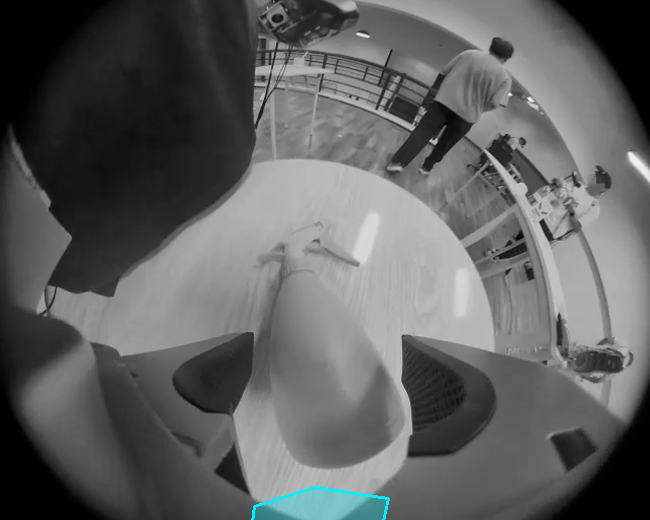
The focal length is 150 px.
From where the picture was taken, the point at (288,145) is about 63.7 inches away.
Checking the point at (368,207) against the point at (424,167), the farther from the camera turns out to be the point at (424,167).
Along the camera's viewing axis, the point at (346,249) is 8.4 inches out.
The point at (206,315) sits 5.9 inches from the camera.
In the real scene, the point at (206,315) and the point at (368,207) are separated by 11.2 inches, point to point.
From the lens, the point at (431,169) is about 69.4 inches away.
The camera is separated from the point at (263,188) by 9.2 inches.
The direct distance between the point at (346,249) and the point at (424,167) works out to 99.6 inches.
